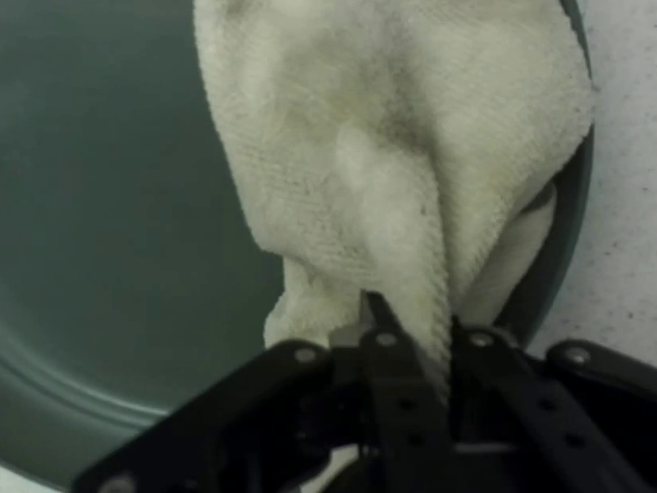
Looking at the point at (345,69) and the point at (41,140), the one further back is the point at (41,140).
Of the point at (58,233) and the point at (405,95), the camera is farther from the point at (58,233).
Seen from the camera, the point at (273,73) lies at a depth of 159 mm.
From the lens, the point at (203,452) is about 92 mm away.
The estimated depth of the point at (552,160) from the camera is 159 mm.
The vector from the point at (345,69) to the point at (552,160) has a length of 61 mm.
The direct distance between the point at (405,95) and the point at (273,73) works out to 37 mm.
